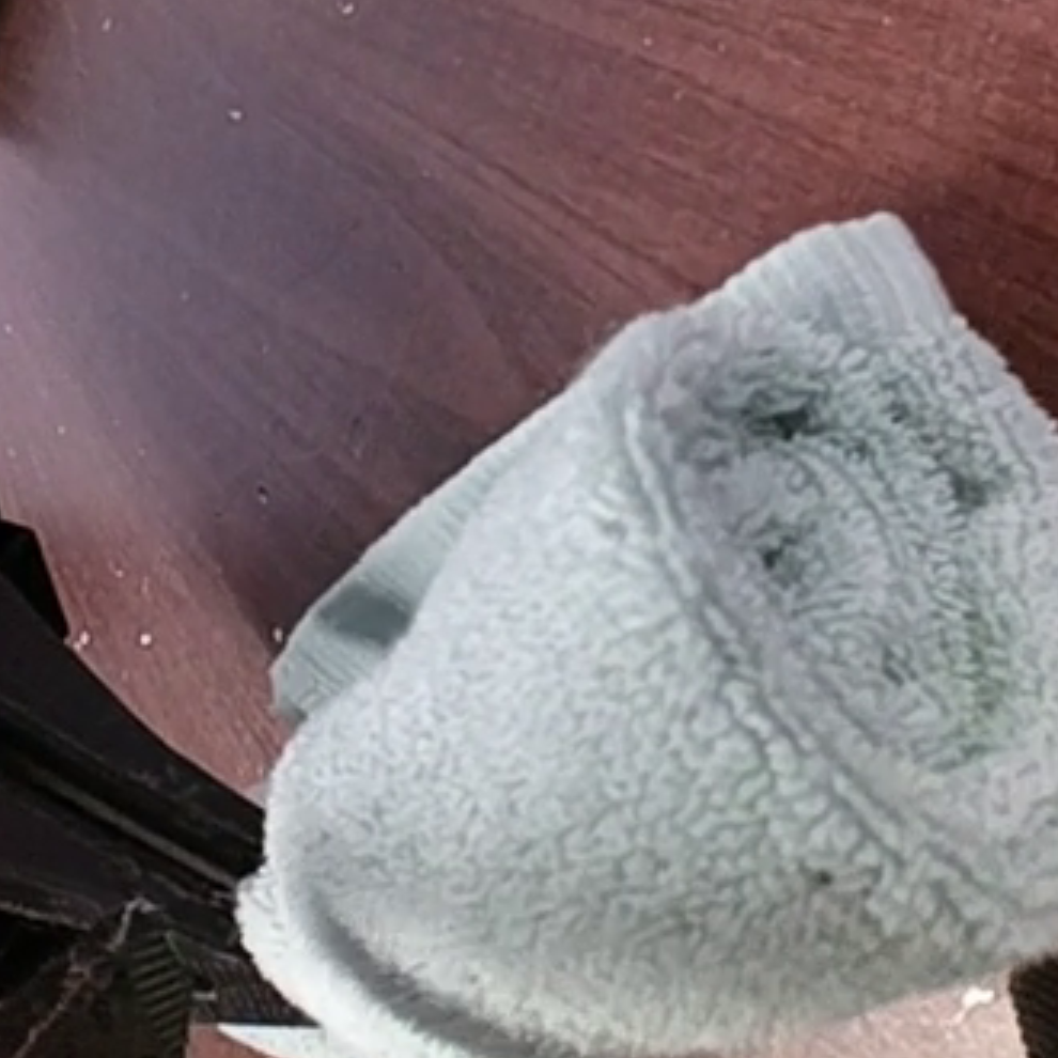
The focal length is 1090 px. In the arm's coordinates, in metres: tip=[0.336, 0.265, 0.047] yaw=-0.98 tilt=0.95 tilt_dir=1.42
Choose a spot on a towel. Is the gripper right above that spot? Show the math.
Towel: pixel (722, 735)
Going straight down, the gripper lands at: (822, 892)
Error right in the image ≈ 0.027 m (as if seen from straight overhead; perspective puts the point's pixel left of the landing spot)
Error up in the image ≈ 0.028 m
Image right, in the arm's axes = (cos(yaw), sin(yaw)) = (cos(-0.98), sin(-0.98)) = (0.557, -0.830)
Image up, in the arm's axes = (-sin(yaw), cos(yaw)) = (0.830, 0.557)
Move = error right * image right + error up * image up = 0.027 * (0.557, -0.830) + 0.028 * (0.830, 0.557) = (0.038, -0.007) m
Target = tip + move = (0.336, 0.265) + (0.038, -0.007) = (0.374, 0.258) m
Distance to move = sqrt(0.038^2 + (-0.007)^2) = 0.039 m
Lined up (within 0.02 m)? 0.039 >= 0.02, so no
